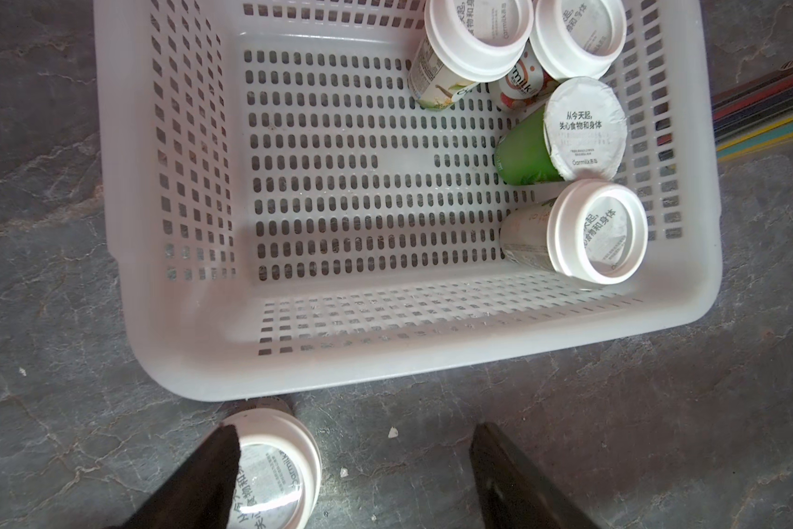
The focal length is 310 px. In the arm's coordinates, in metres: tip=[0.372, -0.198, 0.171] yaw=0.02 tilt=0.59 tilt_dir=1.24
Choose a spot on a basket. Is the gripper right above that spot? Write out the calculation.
Basket: pixel (308, 206)
Going straight down, the gripper lands at: (330, 385)
Offset right in the image ~ -0.004 m
Offset up in the image ~ 0.104 m
Image right, in the arm's axes = (cos(yaw), sin(yaw)) = (cos(0.02), sin(0.02)) = (1.000, 0.020)
Image up, in the arm's axes = (-sin(yaw), cos(yaw)) = (-0.020, 1.000)
Move = offset right * image right + offset up * image up = -0.004 * (1.000, 0.020) + 0.104 * (-0.020, 1.000) = (-0.006, 0.104) m
New position = tip + move = (0.372, -0.198) + (-0.006, 0.104) = (0.366, -0.094) m
Distance to move = sqrt((-0.006)**2 + 0.104**2) = 0.104 m
Lined up (within 0.02 m)? 0.104 >= 0.02, so no
